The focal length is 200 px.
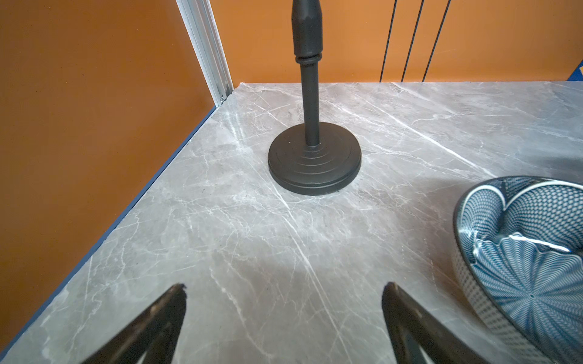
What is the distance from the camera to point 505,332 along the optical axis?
9.3 cm

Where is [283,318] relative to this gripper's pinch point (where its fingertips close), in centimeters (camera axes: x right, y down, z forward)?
(-0.2, 4.6, 5.4)

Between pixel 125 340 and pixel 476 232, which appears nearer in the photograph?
pixel 125 340

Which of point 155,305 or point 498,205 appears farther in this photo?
point 498,205

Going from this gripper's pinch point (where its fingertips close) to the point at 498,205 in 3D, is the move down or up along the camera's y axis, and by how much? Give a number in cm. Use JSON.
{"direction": "up", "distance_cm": 3.3}

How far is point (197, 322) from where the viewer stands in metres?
0.155

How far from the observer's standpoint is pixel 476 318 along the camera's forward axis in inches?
5.48

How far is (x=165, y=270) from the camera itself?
18.6cm

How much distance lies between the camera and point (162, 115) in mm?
334

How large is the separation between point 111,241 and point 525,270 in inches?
14.07

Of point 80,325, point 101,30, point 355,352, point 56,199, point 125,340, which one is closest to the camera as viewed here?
point 125,340

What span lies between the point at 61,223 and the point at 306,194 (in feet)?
0.846

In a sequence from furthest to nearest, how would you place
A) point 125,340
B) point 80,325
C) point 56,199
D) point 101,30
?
point 101,30 → point 56,199 → point 80,325 → point 125,340

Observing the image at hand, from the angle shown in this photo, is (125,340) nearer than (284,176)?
Yes

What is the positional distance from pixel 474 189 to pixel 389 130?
15.4 cm

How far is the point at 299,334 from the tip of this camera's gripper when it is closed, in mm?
70

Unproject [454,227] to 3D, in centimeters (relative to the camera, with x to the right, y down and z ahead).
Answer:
(10.1, 2.7, 12.1)

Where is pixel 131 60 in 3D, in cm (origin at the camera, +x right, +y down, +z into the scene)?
(-21.3, -15.3, 28.2)

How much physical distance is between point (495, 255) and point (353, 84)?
31.6 cm

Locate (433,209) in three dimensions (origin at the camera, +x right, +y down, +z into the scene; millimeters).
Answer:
(139, 27, 191)

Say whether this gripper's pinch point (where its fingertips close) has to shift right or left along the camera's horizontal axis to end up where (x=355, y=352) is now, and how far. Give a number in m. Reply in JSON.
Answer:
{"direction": "right", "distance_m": 0.046}

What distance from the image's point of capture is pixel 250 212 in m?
0.216

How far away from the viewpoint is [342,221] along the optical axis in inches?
7.66

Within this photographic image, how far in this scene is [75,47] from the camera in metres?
0.226

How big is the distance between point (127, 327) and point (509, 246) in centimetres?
23.3

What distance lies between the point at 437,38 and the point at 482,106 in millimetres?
129

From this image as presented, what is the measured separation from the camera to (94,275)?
19.1 centimetres
